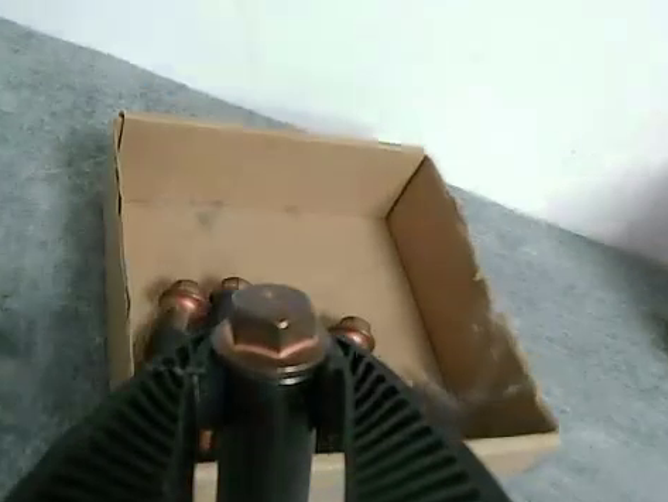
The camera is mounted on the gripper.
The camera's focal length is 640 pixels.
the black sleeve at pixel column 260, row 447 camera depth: 113 mm.
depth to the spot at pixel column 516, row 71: 368 mm.
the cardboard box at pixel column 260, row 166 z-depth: 312 mm.
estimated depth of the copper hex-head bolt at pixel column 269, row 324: 109 mm.
